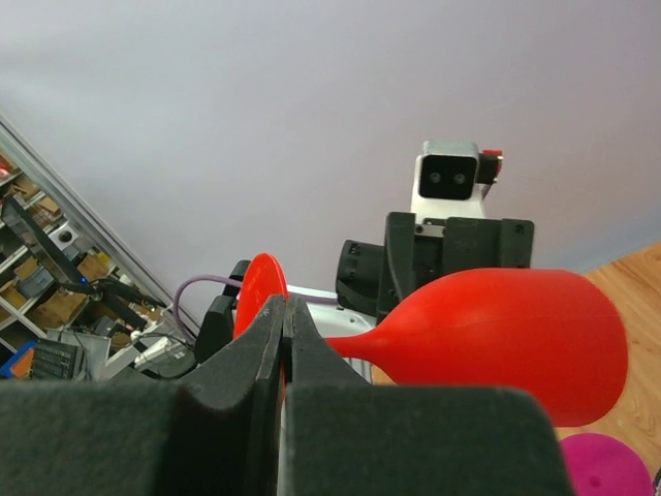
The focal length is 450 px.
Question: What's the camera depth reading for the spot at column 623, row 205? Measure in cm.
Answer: 82.0

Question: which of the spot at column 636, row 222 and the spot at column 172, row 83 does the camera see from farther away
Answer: spot at column 636, row 222

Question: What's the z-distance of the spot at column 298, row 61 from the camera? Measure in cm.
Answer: 70.5

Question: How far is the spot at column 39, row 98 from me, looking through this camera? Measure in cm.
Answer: 73.5

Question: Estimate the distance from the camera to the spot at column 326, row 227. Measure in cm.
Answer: 85.4

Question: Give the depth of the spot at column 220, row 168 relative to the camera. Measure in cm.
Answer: 79.7

